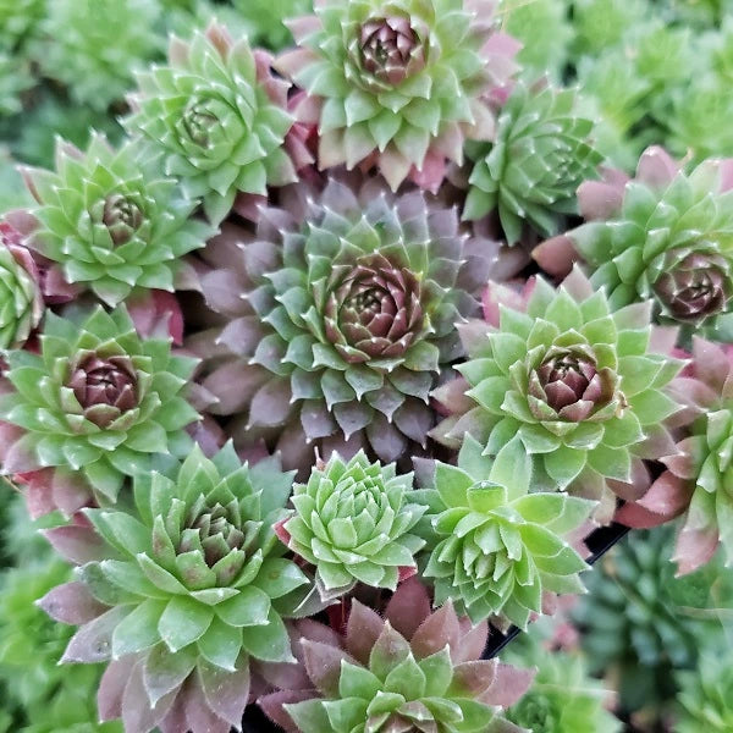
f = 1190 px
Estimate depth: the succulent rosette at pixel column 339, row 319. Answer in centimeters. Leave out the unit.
30.1

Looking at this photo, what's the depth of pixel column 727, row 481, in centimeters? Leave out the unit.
29.0

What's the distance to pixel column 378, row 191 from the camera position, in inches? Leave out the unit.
12.9

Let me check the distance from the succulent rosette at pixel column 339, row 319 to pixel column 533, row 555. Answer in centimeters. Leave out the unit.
7.6

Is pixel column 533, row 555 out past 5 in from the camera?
Yes

